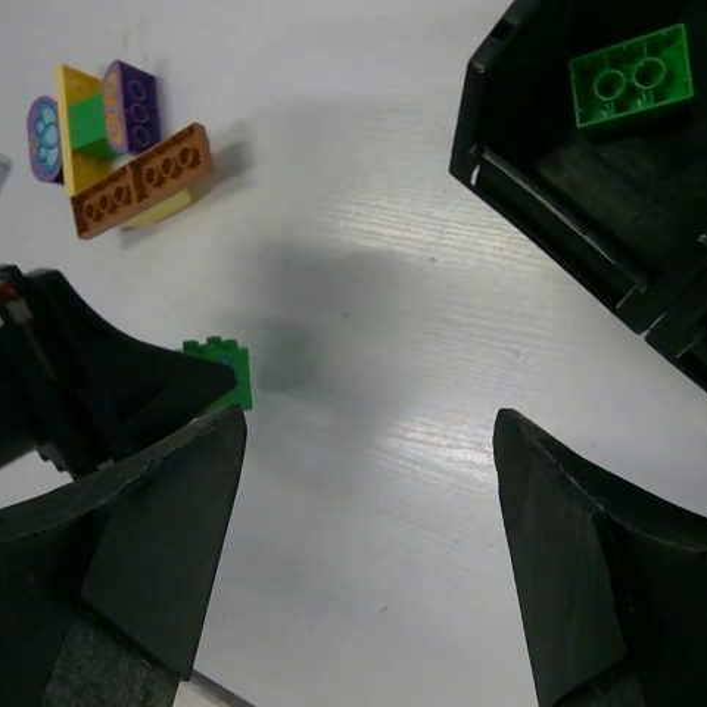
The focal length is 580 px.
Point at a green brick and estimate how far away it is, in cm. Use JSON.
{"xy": [86, 117], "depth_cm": 39.5}
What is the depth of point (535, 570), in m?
0.106
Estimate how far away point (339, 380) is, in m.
0.348
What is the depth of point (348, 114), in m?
0.336
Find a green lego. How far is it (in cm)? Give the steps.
Pixel: (632, 81)
Endpoints: (620, 43), (645, 120)
Apparent size = sqrt((645 - 620)**2 + (120 - 43)**2) = 81 px
Actual size ~ 3.4 cm
Distance = focal length * actual size / apparent size = 580 * 3.4 / 81 = 24.3 cm
